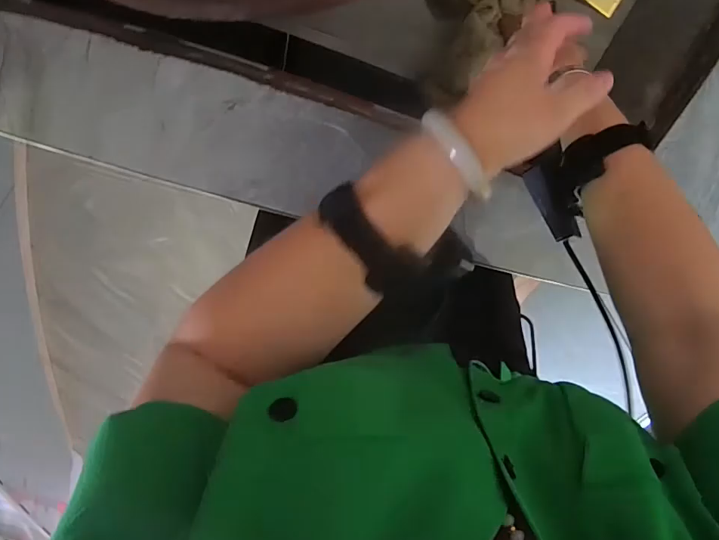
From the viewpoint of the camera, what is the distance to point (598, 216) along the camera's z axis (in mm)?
300

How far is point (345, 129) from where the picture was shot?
0.335m

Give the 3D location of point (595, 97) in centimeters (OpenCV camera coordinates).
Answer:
(14.1, -10.2, 24.0)

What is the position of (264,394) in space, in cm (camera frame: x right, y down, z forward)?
(-4.4, 5.8, 20.7)

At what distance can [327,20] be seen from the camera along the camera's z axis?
0.440m

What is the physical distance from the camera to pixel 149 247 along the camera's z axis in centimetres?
141.1

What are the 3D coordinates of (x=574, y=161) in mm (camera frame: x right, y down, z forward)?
(161, -79, 316)

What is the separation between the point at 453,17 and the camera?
0.389 metres

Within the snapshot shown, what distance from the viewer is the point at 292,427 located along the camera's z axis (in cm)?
18.5

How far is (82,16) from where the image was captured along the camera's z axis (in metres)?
0.246

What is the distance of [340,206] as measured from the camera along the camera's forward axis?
27.4 cm

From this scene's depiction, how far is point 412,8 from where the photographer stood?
0.438m
